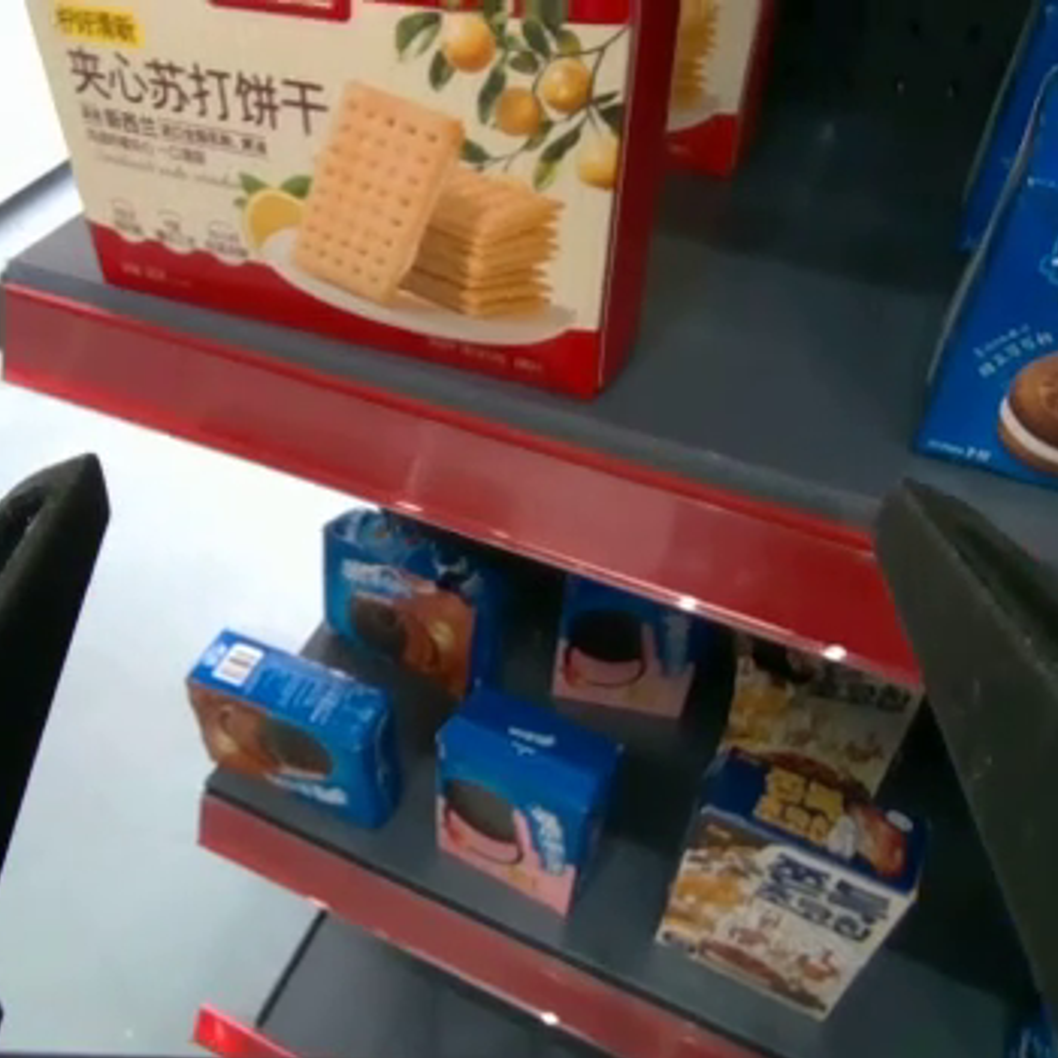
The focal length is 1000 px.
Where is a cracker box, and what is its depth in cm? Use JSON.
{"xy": [367, 164], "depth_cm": 30.6}
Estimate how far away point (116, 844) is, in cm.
116.5
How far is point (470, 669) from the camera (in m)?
0.721
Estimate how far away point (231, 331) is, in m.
0.372
